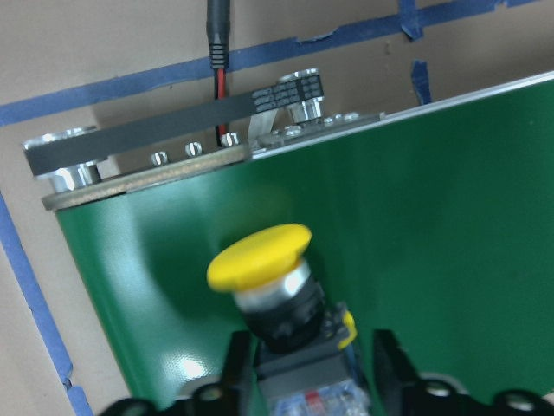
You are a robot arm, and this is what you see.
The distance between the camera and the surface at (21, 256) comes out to 0.222m.
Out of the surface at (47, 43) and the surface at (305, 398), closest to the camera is the surface at (305, 398).
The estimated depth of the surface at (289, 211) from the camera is 0.160m.
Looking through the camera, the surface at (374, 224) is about 0.165m away.
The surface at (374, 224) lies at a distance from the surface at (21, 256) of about 0.191m.
